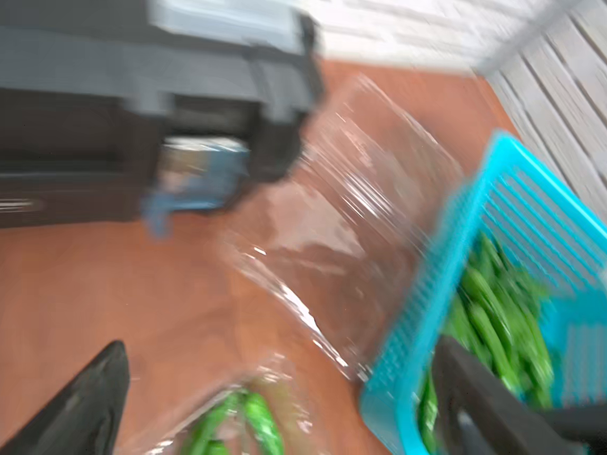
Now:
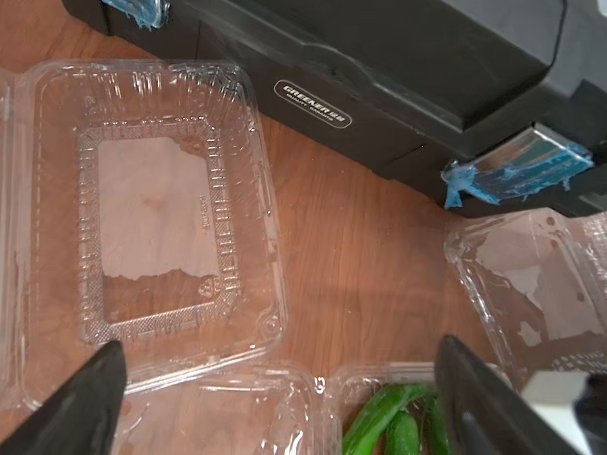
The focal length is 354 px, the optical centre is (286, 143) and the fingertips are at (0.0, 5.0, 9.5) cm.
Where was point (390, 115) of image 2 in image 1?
[35, 191]
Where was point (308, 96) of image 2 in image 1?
out of view
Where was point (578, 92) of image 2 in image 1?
[178, 102]
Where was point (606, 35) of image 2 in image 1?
[171, 46]
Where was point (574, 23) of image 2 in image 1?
[121, 52]
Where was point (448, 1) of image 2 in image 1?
out of view
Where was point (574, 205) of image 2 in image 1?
[267, 177]
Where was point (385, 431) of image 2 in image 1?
out of view
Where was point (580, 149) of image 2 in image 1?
[227, 141]
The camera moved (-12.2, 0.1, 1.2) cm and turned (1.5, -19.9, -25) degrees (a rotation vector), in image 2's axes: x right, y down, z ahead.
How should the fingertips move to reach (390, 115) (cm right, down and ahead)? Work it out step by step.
Same point in image 1: (35, 191)
Lens distortion: small
Without the rotation = (35, 191) rotated by (-1.5, 19.9, 25) degrees = (186, 122)
Parallax in x = 186 - 390 = -204 px
Pixels from centre = 186 - 286 = -100 px
Depth = (focal length × move right - pixels from centre × move ahead) / parallax = (354 × (-12.2) - (-100) × 1.2) / (-204) = (-4318.8 - (-120)) / (-204) = -4198.8 / (-204) = 20.6 cm
Right of the camera = (x - centre x) × depth / focal length = (390 - 286) × 20.6 / 354 = 6.1 cm
Down from the camera = (y - centre y) × depth / focal length = (115 - 143) × 20.6 / 354 = -1.6 cm
From the fingertips = (right, down, depth) - fingertips = (6.1, -1.6, 20.6) - (0.0, 5.0, 9.5) = (6.1, -6.6, 11.1) cm
Would the fingertips close on that exact spot? no
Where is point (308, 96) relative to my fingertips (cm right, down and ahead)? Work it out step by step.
Same point in image 1: out of view, so can't triangulate
Depth by eye ≈ 24.2 cm
Right of the camera ≈ 1.5 cm
Down from the camera ≈ -3.0 cm
From the fingertips = (right, down, depth) - fingertips = (1.5, -3.0, 24.2) - (0.0, 5.0, 9.5) = (1.5, -8.0, 14.7) cm
Would the fingertips close on that exact spot? no
